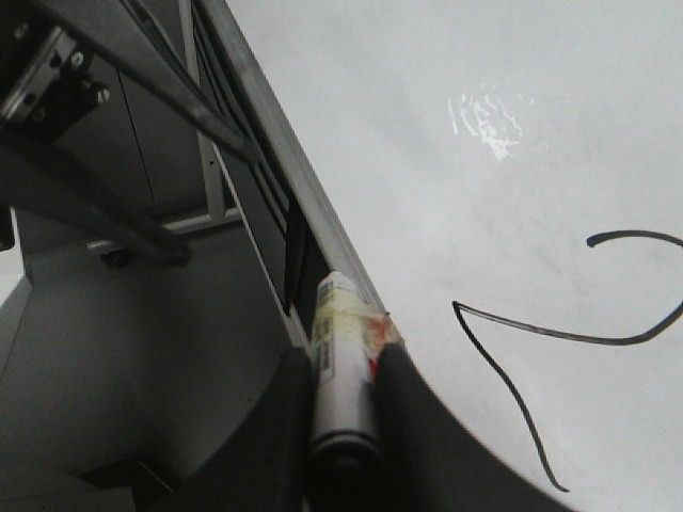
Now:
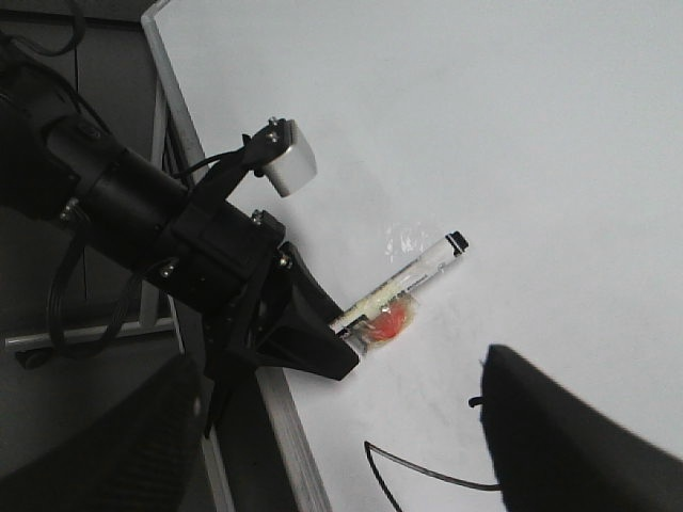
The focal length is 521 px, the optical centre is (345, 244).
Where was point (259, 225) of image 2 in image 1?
moved
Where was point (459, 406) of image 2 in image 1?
[574, 249]
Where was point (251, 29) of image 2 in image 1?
out of view
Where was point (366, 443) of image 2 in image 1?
[455, 303]
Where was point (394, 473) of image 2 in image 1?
[493, 333]
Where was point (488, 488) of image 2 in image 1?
[619, 342]
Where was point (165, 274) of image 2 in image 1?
moved
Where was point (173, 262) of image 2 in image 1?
moved
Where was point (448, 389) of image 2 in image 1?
[558, 230]
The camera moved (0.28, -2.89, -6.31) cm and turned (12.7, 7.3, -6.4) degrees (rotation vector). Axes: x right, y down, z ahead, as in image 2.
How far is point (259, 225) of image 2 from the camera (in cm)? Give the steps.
Same point in image 1: it moved, so can't triangulate
Estimated depth ≈ 29.4 cm
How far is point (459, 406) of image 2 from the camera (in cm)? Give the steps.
Same point in image 1: (574, 249)
Lens distortion: small
With the camera's turn undone = (574, 249) rotated by (-12.7, -7.3, 6.4) degrees = (496, 385)
Shift in x = 496 - 459 = 37 px
Pixels from centre = 496 - 345 = 151 px
Depth = (focal length × move right - pixels from centre × move ahead) / shift = (521 × 0.28 - 151 × (-6.31)) / 37 = (145.88 - (-952.81)) / 37 = 1098.69 / 37 = 29.7 cm
